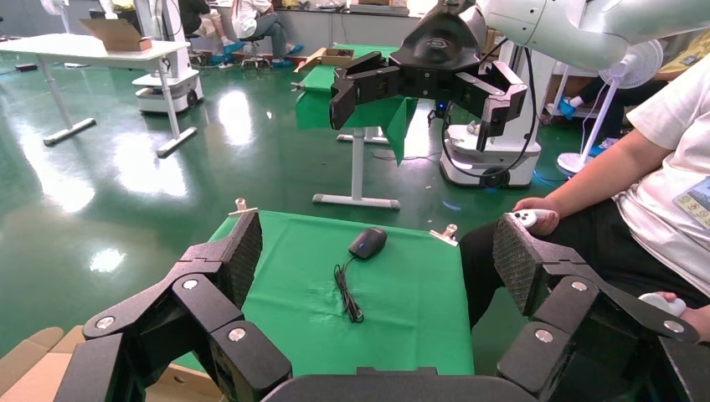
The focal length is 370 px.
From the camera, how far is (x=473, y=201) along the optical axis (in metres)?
2.361

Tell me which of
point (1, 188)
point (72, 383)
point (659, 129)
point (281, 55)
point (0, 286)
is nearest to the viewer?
point (72, 383)

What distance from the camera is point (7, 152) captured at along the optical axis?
2551 mm

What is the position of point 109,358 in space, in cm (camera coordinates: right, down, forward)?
(-5.3, 3.3, 7.8)

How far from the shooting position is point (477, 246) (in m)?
0.836

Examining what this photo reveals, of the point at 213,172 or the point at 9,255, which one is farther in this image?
the point at 213,172

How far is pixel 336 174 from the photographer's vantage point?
8.404 feet

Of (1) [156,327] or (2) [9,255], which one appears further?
(2) [9,255]

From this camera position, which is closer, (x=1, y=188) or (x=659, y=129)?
(x=659, y=129)

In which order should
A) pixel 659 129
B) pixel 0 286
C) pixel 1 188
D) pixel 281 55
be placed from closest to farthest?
1. pixel 659 129
2. pixel 0 286
3. pixel 1 188
4. pixel 281 55

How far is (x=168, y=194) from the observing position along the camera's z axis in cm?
222.8

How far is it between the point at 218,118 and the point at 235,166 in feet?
3.259

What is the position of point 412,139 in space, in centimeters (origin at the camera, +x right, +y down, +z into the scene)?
(48.6, -56.9, 313.9)

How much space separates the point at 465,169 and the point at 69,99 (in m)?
3.737

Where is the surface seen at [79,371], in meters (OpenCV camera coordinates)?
(-0.057, 0.034, 0.075)

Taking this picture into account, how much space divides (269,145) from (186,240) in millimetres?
1232

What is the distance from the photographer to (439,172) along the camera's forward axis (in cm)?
267.5

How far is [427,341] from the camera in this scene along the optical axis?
0.653 metres

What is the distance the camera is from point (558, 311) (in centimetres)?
9.3

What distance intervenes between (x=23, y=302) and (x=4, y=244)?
49.9cm

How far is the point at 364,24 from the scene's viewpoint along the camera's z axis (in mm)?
4670

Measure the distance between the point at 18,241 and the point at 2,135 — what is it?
1583 millimetres

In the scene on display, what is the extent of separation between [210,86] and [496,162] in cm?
324.6
